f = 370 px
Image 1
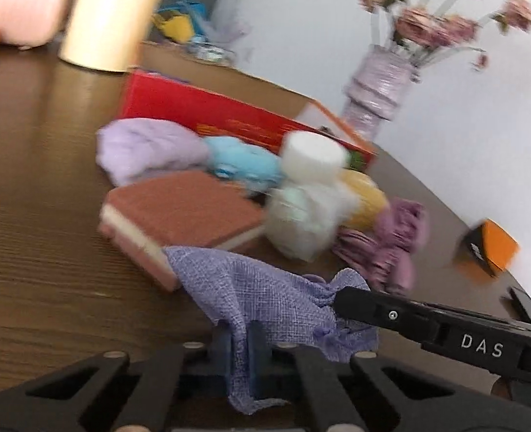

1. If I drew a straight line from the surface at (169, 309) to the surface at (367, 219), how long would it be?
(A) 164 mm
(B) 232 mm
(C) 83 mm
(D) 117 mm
B
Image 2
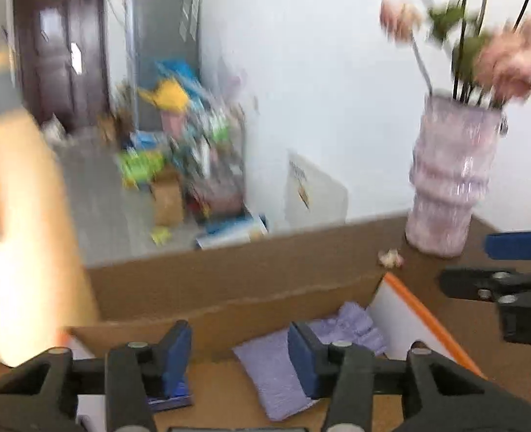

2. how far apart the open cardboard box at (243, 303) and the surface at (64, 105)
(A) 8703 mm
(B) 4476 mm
B
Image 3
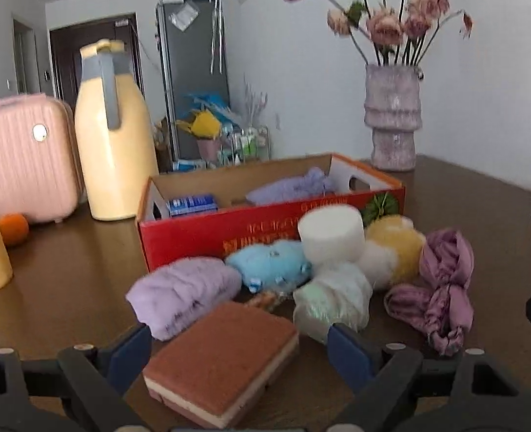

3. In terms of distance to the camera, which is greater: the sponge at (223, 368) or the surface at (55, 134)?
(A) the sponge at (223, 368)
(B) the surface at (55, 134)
B
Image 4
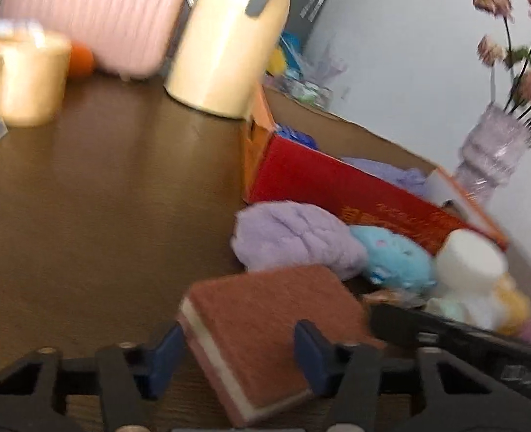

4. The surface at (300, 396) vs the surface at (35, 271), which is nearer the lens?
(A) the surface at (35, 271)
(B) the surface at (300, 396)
B
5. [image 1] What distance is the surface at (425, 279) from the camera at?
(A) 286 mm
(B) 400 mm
B
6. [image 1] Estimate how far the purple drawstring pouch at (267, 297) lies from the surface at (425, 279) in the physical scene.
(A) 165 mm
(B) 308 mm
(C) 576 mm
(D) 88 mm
B
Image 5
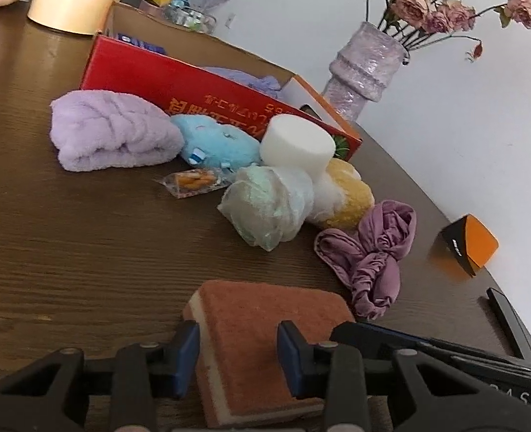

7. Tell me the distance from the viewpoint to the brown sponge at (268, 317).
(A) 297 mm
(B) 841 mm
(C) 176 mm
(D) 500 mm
C
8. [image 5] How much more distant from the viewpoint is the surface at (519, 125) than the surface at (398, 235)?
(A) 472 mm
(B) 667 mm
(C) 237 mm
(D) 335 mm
D
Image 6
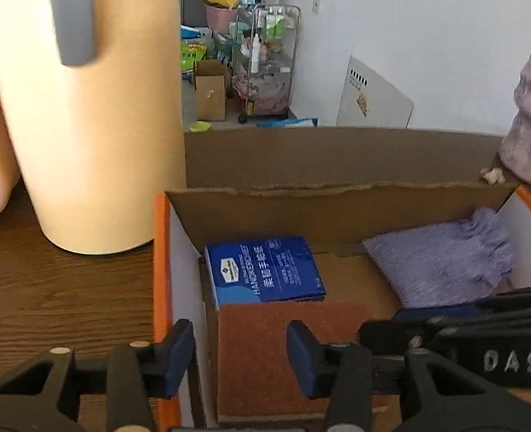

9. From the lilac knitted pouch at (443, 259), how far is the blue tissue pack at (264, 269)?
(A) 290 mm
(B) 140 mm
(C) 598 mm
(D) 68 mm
B
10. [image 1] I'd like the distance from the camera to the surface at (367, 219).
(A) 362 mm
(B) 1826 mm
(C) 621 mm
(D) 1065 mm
A
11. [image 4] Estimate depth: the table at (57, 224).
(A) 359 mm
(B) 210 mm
B
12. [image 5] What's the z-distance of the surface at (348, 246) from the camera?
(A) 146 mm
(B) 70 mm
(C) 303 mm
C
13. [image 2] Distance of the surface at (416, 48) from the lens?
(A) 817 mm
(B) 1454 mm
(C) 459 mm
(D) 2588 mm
C
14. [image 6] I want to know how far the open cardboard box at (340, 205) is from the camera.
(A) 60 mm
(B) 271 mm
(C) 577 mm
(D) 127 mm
B
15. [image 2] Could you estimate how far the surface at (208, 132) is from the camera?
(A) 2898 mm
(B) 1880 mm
B
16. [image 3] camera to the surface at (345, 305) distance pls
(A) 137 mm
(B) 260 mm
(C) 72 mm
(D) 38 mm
B
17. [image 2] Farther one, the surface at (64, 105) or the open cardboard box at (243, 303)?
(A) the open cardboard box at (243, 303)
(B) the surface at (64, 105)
B
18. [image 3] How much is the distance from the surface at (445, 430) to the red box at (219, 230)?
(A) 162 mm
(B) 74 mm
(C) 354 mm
C
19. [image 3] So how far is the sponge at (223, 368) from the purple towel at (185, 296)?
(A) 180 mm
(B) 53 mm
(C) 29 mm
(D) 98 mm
D
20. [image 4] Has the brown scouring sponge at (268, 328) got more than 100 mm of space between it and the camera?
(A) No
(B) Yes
B
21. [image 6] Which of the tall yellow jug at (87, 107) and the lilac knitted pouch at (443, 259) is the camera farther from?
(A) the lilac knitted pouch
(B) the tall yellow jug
A
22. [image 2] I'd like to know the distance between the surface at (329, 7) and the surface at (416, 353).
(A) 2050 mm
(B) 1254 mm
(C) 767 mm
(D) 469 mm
B
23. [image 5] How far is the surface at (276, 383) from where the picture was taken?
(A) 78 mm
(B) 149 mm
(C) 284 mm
B
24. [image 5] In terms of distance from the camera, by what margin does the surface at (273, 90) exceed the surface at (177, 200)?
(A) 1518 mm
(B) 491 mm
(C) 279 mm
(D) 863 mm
C
